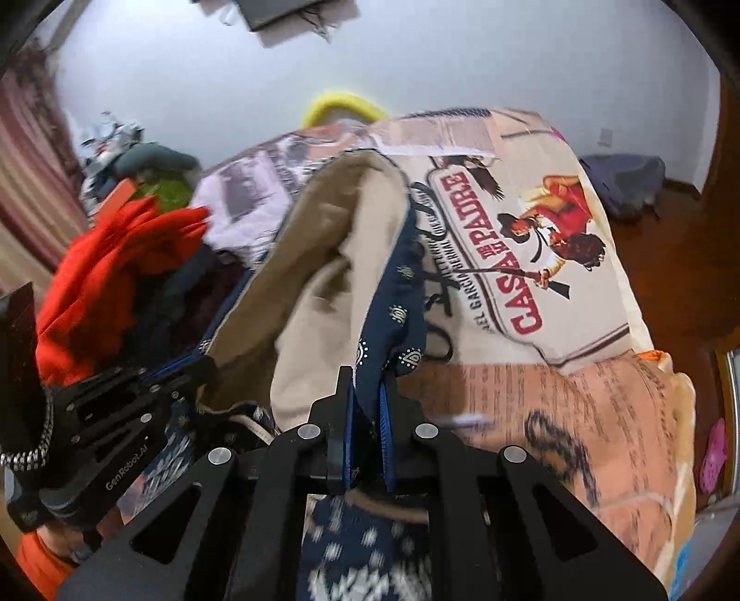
Q1. Depth-wise, which is further back, the point at 266,458 or the point at 515,98?
(A) the point at 515,98
(B) the point at 266,458
A1. A

Q2. Which has the larger depth value, the point at 164,328 or the point at 396,126?
(A) the point at 396,126
(B) the point at 164,328
A2. A

Q3. Work out how far the point at 459,326 is from the camera's viewpoint.
(A) 42.0 centimeters
(B) 26.1 centimeters
(C) 10.1 centimeters
(D) 16.2 centimeters
A3. B

